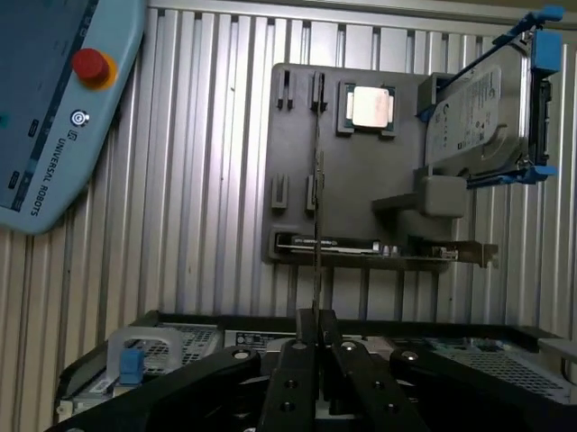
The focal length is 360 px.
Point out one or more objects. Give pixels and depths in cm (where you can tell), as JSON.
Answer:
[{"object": "ram", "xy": [317, 206]}, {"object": "teach pendant", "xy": [55, 108], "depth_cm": 34.6}]

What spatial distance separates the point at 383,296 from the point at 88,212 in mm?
331

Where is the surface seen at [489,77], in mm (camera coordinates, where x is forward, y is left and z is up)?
(281, -161, 114)

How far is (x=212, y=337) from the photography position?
340 mm

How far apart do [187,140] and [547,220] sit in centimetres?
41.7

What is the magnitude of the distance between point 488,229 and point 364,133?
7.00 inches

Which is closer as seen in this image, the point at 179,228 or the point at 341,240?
the point at 341,240

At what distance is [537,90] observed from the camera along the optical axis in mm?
242

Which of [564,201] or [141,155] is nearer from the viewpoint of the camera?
[141,155]

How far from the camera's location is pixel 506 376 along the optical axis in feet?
0.916

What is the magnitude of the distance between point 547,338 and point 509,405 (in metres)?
0.340

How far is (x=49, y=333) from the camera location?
371 mm

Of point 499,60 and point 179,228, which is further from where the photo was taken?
point 179,228

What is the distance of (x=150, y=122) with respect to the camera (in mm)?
384

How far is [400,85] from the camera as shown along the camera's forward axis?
0.389 m

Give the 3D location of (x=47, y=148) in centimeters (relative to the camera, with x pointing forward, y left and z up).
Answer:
(34.0, 23.3, 7.0)

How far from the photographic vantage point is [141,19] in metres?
0.351

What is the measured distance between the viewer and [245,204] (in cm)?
38.5
